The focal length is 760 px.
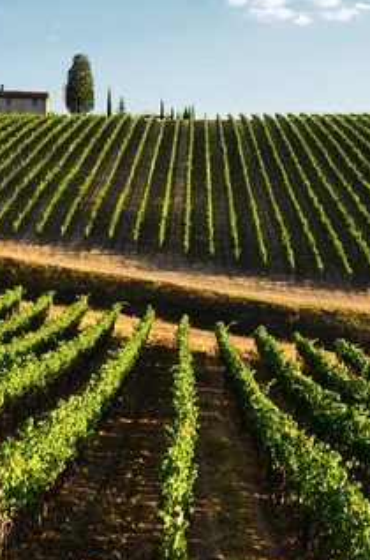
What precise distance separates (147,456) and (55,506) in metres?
4.24

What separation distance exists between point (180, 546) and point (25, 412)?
44.1 ft

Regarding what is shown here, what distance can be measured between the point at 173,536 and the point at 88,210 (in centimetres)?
4783

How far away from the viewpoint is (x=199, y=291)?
4566 centimetres

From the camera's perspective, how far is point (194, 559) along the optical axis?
647 inches

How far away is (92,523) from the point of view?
59.0 ft

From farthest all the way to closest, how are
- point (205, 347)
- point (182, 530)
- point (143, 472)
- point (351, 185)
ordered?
1. point (351, 185)
2. point (205, 347)
3. point (143, 472)
4. point (182, 530)

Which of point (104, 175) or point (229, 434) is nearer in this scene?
point (229, 434)

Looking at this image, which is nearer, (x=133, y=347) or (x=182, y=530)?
(x=182, y=530)

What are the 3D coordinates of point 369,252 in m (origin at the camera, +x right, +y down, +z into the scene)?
(12.59, -1.86, 50.92)

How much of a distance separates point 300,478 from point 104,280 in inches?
1236

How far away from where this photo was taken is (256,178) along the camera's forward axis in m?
68.1

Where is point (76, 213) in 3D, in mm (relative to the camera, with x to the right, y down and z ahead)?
(-8427, -5201, 59572)

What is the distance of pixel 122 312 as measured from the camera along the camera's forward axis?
45.9m

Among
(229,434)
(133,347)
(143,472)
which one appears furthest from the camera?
(133,347)

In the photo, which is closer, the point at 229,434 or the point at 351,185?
the point at 229,434

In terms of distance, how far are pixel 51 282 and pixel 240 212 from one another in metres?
19.4

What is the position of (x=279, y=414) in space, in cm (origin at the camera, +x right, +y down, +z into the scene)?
(267, 379, 2149)

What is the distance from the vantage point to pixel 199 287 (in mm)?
46335

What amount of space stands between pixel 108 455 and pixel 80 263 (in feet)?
97.8

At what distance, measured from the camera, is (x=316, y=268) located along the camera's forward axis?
168 feet

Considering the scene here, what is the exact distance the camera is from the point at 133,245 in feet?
181

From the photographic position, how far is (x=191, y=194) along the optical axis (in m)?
64.4
